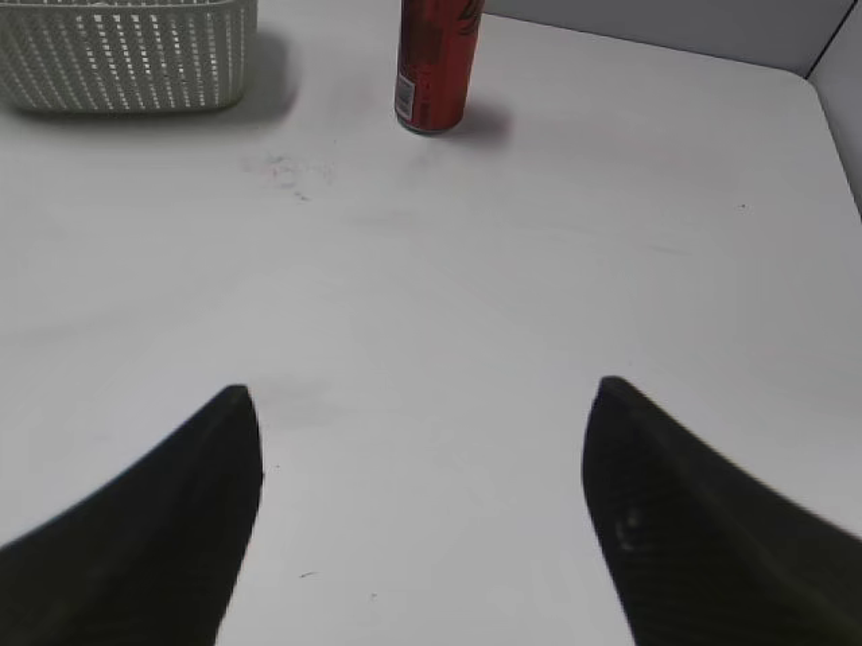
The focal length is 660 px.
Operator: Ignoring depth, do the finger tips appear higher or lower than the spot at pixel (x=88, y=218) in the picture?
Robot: Lower
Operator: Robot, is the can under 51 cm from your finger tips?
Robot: Yes
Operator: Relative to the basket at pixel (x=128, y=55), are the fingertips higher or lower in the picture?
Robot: Lower
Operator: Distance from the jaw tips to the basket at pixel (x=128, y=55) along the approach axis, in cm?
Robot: About 36.6 cm
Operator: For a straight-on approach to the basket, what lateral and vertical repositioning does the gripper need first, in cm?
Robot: 18.7 cm left, 3.8 cm up
